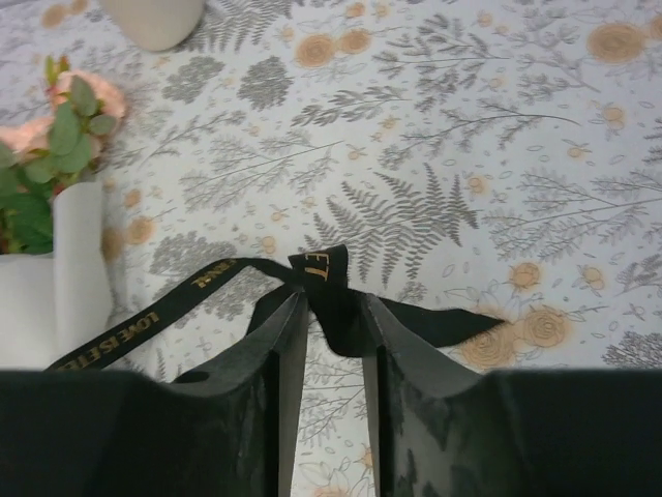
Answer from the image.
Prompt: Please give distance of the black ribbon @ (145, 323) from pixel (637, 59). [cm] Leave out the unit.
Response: 46.6

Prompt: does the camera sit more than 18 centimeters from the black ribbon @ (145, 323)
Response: Yes.

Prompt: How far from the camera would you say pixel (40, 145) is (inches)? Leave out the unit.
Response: 15.4

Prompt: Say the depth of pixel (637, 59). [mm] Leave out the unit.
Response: 320

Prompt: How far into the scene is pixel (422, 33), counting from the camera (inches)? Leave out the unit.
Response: 14.8

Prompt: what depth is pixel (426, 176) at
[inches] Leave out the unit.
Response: 13.4

